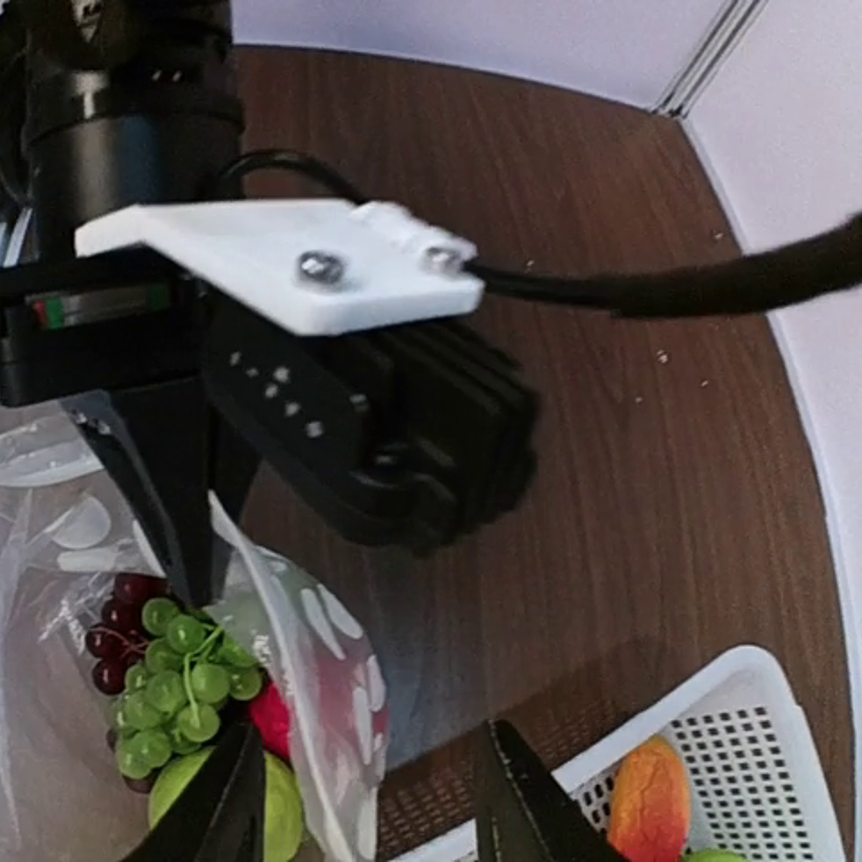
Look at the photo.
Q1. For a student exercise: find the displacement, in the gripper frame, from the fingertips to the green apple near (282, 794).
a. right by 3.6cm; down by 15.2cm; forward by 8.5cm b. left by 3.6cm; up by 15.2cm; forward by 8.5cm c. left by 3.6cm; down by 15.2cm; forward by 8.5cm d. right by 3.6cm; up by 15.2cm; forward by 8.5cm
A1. c. left by 3.6cm; down by 15.2cm; forward by 8.5cm

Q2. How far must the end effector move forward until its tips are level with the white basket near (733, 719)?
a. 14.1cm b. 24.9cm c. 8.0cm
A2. a. 14.1cm

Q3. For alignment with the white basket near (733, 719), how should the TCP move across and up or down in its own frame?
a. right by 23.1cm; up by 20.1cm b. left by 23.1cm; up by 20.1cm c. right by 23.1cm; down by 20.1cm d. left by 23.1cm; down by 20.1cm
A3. c. right by 23.1cm; down by 20.1cm

